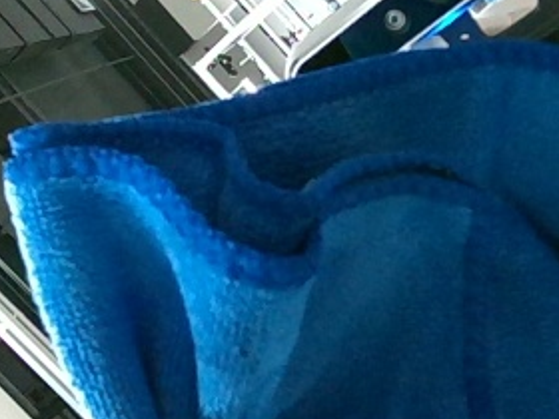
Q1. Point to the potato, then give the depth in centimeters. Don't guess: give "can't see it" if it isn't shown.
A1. can't see it

Q2. Give the pixel coordinates of the towel. Don't guess: give "can't see it" if it isn't shown.
A2. (428, 338)

